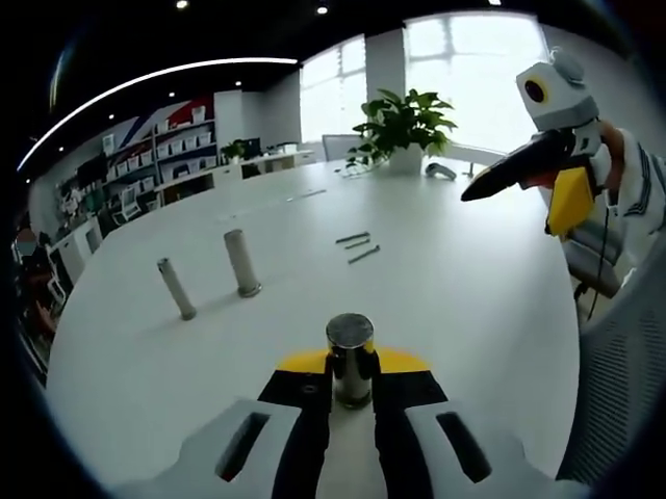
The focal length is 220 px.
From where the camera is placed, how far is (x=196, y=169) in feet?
12.083

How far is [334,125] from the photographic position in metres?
3.181

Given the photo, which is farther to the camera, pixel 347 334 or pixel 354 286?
pixel 354 286

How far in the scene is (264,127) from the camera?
4.524 meters

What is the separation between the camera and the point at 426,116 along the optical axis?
676 millimetres

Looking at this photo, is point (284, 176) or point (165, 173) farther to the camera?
point (165, 173)

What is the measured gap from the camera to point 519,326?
0.146 metres

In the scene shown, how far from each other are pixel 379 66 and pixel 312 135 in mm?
1872

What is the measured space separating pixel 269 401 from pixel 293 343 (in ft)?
0.318

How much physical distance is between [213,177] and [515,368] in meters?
2.963

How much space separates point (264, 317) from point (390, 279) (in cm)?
12.8

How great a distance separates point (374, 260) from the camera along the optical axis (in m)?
0.256

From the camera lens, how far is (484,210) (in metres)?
0.420

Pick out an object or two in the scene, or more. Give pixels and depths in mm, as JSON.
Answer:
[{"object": "potted plant", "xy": [401, 126], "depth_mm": 710}]

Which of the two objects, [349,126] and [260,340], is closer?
[260,340]

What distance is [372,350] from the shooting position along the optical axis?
9.0 cm

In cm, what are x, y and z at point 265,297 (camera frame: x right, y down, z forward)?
(-8.0, 4.2, 20.3)

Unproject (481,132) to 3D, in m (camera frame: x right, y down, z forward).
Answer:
(1.381, -1.266, 1.729)
